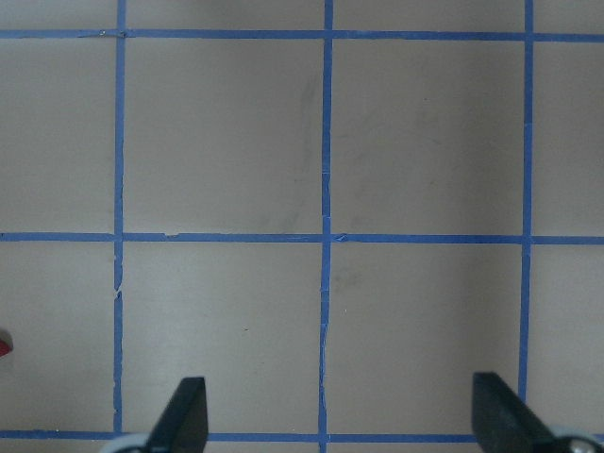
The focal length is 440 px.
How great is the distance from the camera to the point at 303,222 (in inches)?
20.26

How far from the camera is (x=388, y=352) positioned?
51.9cm

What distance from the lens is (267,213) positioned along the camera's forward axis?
1.686ft

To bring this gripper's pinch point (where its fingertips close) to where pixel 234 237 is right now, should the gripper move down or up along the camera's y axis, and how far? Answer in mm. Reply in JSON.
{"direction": "up", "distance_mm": 47}

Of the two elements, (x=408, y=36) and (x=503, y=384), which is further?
(x=408, y=36)

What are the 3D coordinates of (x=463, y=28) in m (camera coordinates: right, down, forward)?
(0.187, -0.232, 0.509)

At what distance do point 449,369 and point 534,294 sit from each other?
0.439ft

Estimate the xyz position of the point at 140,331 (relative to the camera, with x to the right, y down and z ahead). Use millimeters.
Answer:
(-192, 122, 517)

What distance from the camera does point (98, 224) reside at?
1.682 ft

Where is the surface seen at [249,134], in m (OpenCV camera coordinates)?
(-0.063, -0.109, 0.511)

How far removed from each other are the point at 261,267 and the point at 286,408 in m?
0.170

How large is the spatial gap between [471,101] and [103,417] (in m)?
0.572

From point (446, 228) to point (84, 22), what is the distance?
1.596ft

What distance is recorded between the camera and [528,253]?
0.516 metres

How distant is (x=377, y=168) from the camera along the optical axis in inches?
20.21

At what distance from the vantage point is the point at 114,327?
0.516 m

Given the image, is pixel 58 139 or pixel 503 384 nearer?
pixel 503 384

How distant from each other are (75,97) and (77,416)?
1.234 ft

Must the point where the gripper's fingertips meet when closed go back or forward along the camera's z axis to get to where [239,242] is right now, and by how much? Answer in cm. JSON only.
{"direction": "forward", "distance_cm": 35.4}

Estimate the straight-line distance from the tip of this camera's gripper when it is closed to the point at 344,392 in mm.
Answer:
387

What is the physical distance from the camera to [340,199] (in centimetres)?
51.4

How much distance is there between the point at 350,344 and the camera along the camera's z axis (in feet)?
1.702

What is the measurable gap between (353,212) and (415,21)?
234 mm

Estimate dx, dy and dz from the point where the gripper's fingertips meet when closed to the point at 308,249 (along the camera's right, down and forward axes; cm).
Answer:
(-0.6, -3.2, 35.5)
